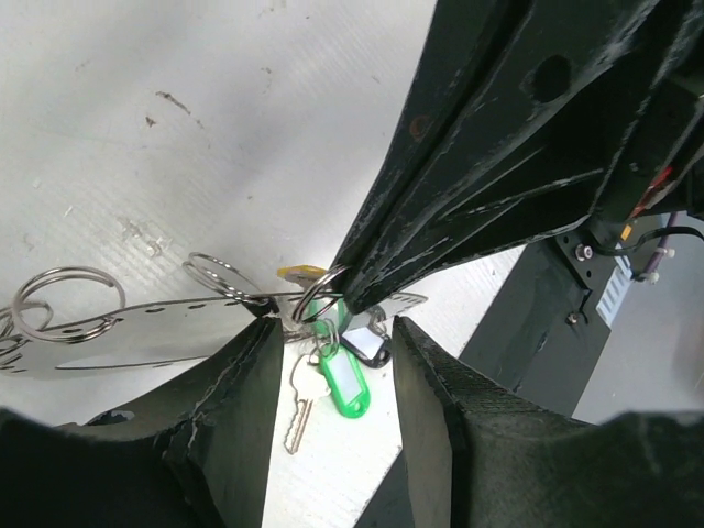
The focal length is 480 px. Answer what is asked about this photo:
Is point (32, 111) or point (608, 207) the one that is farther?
point (32, 111)

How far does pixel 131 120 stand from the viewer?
24.4cm

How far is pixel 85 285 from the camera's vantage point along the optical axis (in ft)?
0.743

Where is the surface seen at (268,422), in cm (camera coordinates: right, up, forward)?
(-2.2, -4.1, 12.4)

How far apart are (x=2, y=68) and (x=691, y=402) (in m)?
0.604

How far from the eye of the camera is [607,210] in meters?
0.141

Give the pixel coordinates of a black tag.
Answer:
(365, 348)

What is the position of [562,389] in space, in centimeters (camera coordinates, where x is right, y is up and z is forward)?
(16.7, -10.0, 38.1)

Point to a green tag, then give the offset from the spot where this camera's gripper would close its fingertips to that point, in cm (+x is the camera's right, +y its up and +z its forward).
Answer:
(343, 380), offset (0.0, -5.1, 13.8)

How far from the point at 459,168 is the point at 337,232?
0.601 ft

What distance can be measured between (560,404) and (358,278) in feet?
1.004

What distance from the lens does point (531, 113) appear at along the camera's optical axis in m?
0.102

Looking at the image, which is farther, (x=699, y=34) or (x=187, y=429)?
(x=699, y=34)

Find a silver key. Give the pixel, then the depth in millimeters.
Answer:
(300,413), 273 millimeters

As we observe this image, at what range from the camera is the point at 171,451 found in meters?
0.055

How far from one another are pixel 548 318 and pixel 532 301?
0.022 metres

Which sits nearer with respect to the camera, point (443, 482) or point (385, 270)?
point (443, 482)

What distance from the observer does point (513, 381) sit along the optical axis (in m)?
0.356

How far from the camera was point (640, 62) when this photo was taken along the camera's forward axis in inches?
4.07

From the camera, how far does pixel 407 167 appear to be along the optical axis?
0.396 feet
